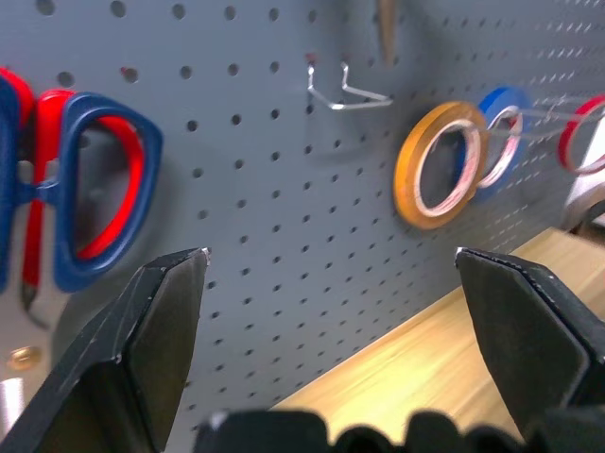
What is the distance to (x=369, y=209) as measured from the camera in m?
0.291

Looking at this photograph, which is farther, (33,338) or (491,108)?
(491,108)

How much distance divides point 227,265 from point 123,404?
170 millimetres

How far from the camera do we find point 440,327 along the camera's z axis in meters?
0.405

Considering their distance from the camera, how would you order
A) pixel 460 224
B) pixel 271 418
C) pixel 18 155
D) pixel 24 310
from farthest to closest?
pixel 460 224 → pixel 24 310 → pixel 18 155 → pixel 271 418

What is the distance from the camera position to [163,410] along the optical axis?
0.074 metres

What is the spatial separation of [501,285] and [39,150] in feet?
0.512

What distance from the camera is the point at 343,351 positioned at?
35.7 cm

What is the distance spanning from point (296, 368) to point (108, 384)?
0.280 meters

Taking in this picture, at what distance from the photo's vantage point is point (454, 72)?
0.933 ft

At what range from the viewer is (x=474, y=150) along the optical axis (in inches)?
12.52

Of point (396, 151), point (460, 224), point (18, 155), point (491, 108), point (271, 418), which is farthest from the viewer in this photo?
point (460, 224)

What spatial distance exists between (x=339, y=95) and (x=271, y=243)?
0.335 ft

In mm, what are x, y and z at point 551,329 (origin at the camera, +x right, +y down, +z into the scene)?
(47, 19, 69)

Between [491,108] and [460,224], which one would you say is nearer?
[491,108]

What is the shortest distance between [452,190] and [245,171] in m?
0.222

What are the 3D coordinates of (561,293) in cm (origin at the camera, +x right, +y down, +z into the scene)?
(5.2, 1.3, 7.4)

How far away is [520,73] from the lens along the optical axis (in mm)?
342

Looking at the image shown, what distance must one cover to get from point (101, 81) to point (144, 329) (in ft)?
0.421

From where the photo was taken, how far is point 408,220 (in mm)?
308

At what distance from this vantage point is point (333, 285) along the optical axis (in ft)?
1.002

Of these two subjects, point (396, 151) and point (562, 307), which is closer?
point (562, 307)

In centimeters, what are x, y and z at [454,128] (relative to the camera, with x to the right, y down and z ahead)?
(12.1, -8.0, 29.6)
